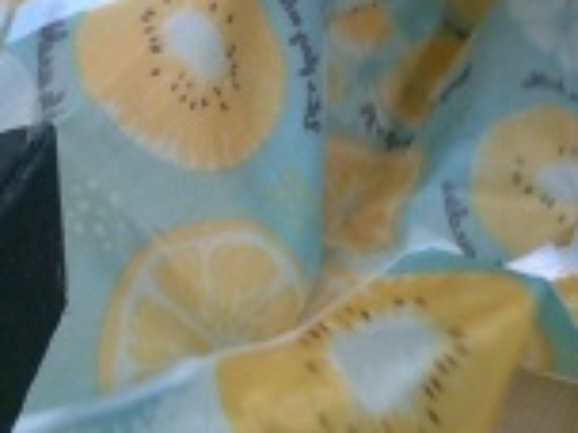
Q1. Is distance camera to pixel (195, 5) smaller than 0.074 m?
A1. Nope.

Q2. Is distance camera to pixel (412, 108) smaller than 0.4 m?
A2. Yep.

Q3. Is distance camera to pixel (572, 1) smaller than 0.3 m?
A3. Yep.

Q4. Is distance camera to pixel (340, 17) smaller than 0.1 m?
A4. Nope.

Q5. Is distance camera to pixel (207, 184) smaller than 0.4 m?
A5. Yep.

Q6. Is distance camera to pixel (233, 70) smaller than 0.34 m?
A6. Yep.

